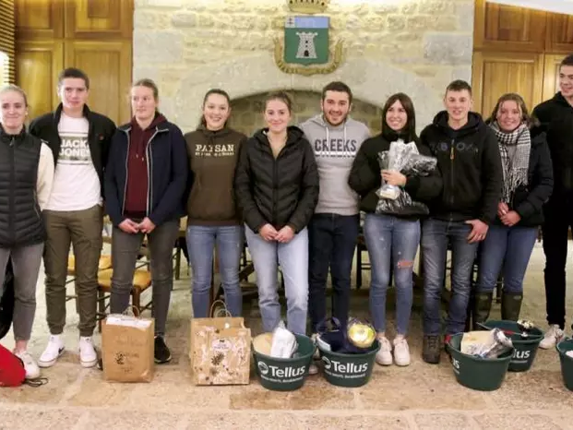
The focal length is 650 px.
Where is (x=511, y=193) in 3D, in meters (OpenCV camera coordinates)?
(1.23, -0.12, 3.52)

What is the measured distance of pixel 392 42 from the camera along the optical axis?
6936mm

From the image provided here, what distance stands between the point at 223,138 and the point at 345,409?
1.48m

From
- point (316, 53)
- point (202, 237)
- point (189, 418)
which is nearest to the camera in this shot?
point (189, 418)

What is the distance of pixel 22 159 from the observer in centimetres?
305

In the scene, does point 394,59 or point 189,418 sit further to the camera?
point 394,59

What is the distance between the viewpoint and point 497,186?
3375 mm

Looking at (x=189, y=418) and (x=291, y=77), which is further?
(x=291, y=77)

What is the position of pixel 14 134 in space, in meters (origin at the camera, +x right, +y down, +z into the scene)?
(-1.28, -0.38, 3.07)

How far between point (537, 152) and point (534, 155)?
2cm

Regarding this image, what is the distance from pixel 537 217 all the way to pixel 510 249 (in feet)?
0.78

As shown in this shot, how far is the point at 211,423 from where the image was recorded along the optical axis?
282cm

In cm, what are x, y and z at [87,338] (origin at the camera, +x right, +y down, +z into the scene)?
(-107, 66, 350)

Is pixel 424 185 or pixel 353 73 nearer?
pixel 424 185

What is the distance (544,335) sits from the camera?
3757 mm

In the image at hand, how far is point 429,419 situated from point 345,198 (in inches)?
46.1

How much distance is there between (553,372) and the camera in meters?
3.47

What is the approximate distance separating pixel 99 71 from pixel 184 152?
4.59m

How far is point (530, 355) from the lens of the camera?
3.44m

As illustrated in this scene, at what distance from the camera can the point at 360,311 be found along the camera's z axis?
465cm

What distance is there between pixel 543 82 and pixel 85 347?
247 inches

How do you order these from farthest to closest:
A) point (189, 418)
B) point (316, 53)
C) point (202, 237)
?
point (316, 53)
point (202, 237)
point (189, 418)

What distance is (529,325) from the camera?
11.5 feet
